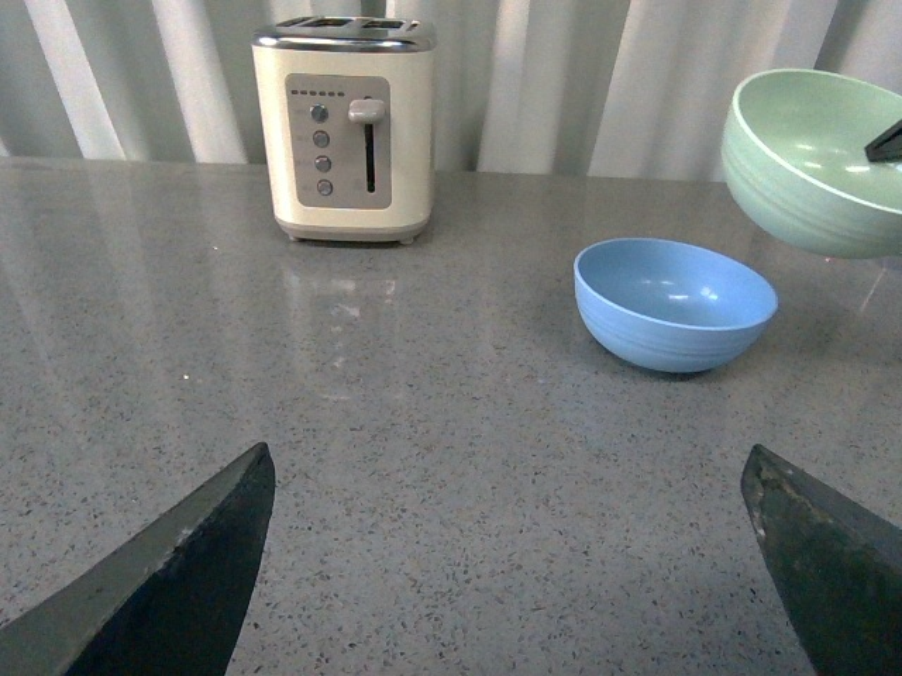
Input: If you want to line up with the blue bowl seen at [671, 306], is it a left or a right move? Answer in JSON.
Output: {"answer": "right"}
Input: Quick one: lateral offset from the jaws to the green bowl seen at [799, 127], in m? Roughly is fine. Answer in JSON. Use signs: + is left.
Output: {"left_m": -0.24}
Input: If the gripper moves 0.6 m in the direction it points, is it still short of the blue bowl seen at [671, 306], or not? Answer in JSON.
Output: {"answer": false}
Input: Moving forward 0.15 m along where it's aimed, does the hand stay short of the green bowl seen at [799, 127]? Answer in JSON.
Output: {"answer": true}
